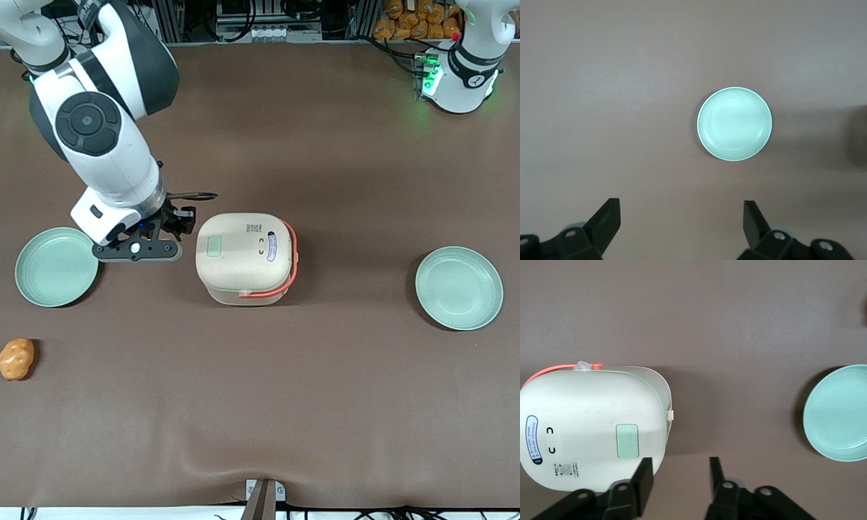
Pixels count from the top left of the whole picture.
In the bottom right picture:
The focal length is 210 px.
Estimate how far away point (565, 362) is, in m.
0.41
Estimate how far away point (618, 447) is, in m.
0.25
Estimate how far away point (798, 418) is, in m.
0.43
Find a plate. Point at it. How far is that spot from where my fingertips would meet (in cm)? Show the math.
Where the fingertips would meet: pixel (682, 462), depth ≈ 15.5 cm
Plate: pixel (840, 413), depth ≈ 42.0 cm
Ahead = object depth − fingertip depth = 42.0 − 15.5 = 26.5 cm
Right of the fingertips ≈ 30.2 cm
Down from the fingertips ≈ -0.7 cm
Straight-line distance = √(ahead² + right² + down²) = √(26.5² + 30.2² + (-0.7)²) = 40.2 cm
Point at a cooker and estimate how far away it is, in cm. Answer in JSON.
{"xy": [591, 433], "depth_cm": 24.4}
